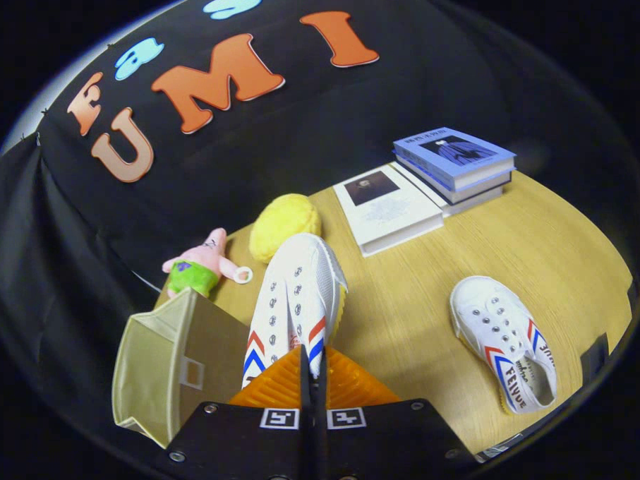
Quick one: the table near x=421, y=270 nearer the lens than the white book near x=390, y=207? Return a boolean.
true
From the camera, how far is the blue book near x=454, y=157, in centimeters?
36.3 centimeters
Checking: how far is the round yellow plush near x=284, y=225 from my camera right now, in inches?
17.4 inches
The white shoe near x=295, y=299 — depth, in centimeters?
15.7 centimeters
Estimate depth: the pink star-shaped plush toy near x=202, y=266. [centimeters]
50.4 centimeters
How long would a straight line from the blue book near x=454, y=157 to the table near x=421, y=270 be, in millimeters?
256 millimeters
